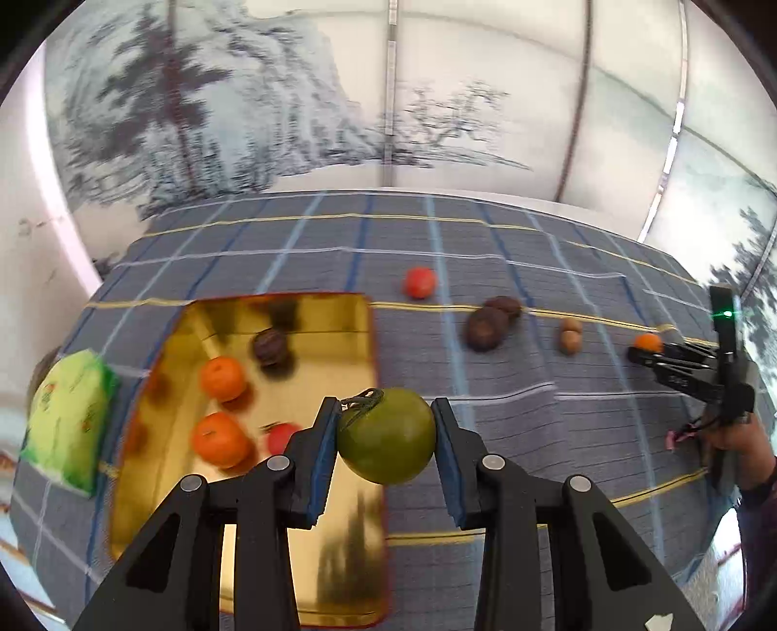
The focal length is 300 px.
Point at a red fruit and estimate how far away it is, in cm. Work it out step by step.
Position in the image: (419, 281)
Opposite edges: (417, 299), (422, 266)
Span in the image = √((422 − 417)² + (299 − 266)²) = 33 px
True span ≈ 3.5 cm
Distance from the camera = focal length × true span ÷ span in the image = 300 × 3.5 ÷ 33 = 31.8 cm
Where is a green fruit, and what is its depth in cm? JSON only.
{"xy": [387, 435], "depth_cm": 9.3}
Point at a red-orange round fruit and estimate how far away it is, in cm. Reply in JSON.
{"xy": [219, 441], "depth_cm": 16.7}
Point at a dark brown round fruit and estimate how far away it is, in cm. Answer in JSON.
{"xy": [486, 325], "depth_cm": 25.8}
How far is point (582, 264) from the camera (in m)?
0.399
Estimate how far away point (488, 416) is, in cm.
22.5
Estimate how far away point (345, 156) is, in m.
0.619
